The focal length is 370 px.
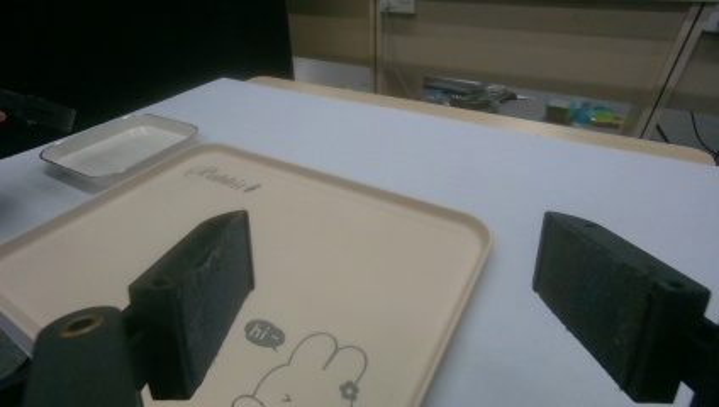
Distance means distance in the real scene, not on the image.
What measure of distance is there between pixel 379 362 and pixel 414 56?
1.122 metres

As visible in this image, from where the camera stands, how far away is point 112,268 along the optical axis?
0.996 ft

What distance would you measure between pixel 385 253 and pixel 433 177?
13.3cm

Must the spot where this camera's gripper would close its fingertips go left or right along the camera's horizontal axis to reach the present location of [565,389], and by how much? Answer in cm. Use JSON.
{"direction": "right", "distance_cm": 11.4}

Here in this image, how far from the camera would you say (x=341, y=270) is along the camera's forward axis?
295 mm

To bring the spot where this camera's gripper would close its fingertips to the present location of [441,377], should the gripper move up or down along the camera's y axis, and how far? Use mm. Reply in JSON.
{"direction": "down", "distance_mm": 101}

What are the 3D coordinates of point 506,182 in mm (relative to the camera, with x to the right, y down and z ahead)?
(157, -22, 394)

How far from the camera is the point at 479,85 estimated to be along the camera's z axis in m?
1.139

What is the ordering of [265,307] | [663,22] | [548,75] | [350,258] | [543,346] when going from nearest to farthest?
[543,346]
[265,307]
[350,258]
[663,22]
[548,75]

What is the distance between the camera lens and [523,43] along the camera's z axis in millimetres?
1019

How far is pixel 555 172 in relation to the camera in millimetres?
407

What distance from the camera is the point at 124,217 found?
0.358m

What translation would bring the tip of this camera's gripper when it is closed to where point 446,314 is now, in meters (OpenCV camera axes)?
(0.052, 0.071, 0.143)

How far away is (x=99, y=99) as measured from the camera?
2.500ft

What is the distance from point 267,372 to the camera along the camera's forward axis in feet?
0.753

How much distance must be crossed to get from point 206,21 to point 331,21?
18.09 inches

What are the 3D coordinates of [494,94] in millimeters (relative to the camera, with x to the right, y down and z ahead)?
(413, -333, 1122)

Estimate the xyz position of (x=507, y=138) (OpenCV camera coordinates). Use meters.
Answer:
(0.191, -0.083, 0.472)

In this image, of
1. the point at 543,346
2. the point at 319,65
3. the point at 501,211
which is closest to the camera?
the point at 543,346

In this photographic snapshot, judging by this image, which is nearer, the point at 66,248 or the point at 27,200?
the point at 66,248

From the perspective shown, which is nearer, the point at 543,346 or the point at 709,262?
the point at 543,346

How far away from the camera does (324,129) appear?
502 mm

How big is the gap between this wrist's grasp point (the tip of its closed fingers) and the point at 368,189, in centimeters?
26.4

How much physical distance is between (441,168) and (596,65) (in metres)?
0.838

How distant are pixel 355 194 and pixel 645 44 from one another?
0.964 m

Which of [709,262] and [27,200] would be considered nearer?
[709,262]

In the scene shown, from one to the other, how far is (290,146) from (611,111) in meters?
0.974
